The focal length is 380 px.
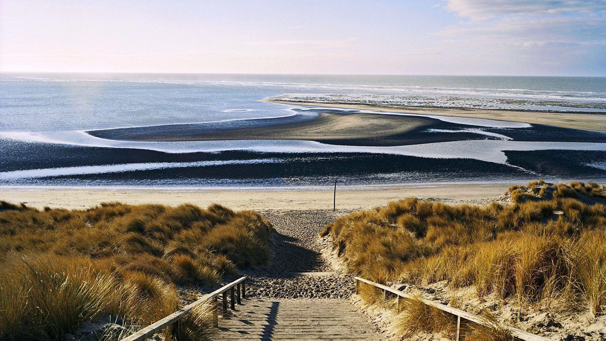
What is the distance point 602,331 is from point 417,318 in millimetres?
2095

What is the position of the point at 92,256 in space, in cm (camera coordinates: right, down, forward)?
(-486, 199, 884)

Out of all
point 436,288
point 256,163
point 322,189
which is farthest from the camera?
point 256,163

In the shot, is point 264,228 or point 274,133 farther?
point 274,133

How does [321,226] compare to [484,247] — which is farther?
[321,226]

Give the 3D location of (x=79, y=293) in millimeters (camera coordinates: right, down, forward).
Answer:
(-2242, 1234, 3836)

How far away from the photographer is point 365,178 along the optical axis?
90.3 ft

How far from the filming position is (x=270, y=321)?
20.1ft

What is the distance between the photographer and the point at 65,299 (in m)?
3.68

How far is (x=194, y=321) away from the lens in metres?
4.37

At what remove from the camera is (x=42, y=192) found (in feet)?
78.4

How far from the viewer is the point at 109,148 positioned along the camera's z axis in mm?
35656

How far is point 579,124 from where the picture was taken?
51781 millimetres

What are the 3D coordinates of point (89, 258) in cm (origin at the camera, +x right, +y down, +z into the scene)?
(-391, 161, 701)

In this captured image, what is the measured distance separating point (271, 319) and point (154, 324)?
2.92 meters

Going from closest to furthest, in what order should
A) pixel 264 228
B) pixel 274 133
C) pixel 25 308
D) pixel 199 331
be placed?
1. pixel 25 308
2. pixel 199 331
3. pixel 264 228
4. pixel 274 133

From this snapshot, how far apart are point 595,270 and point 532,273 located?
0.70 meters

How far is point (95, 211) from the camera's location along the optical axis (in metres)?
14.6

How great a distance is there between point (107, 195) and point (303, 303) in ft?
62.9

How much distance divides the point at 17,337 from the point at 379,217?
12.5 meters

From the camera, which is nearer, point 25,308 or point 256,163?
point 25,308

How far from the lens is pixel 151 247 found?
32.9ft

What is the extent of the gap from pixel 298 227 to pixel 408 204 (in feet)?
17.0
